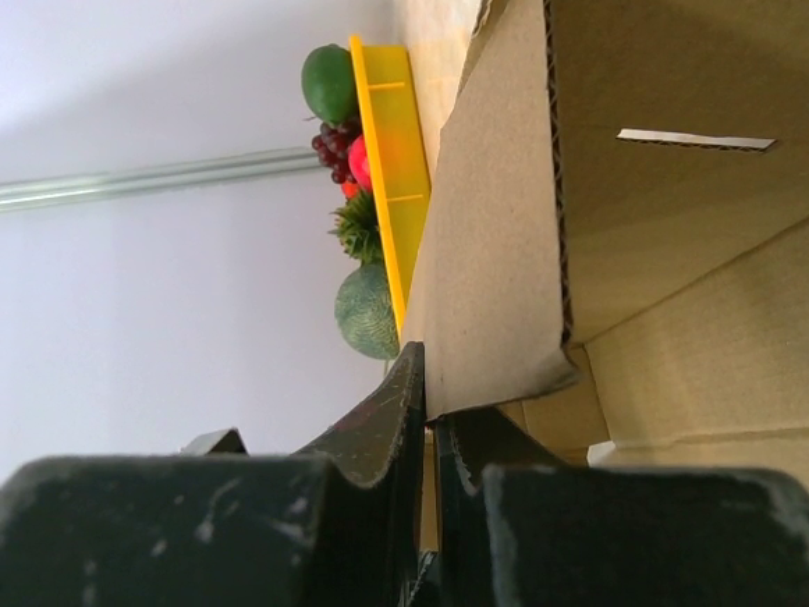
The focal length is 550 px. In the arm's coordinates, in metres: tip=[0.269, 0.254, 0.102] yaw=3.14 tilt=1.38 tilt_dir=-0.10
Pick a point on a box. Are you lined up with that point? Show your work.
Box: at (710, 265)
Spot straight below the gripper: (730, 307)
Offset right in the image ≈ -0.012 m
Offset up in the image ≈ 0.007 m
Image right, in the arm's axes = (cos(yaw), sin(yaw)) = (cos(3.14), sin(3.14)) = (-1.000, 0.002)
Image up, in the arm's axes = (-sin(yaw), cos(yaw)) = (-0.002, -1.000)
Move = offset right · image right + offset up · image up = -0.012 · (-1.000, 0.002) + 0.007 · (-0.002, -1.000) = (0.012, -0.007) m
New position = tip + move = (0.269, 0.254) + (0.012, -0.007) = (0.281, 0.247) m
Length of the move = √(0.012² + (-0.007)²) = 0.014 m
Lined up (within 0.02 m)? 0.014 < 0.02, so yes
